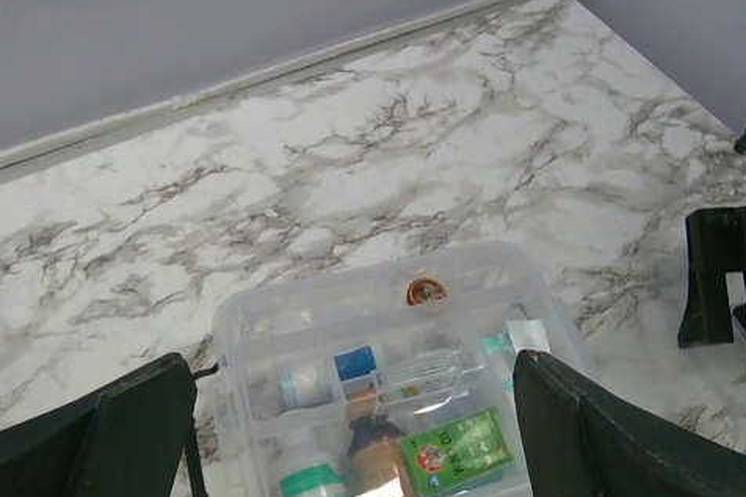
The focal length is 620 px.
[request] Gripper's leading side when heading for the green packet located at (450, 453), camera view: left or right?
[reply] right
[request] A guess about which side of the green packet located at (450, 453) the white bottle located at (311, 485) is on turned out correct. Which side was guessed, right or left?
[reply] left
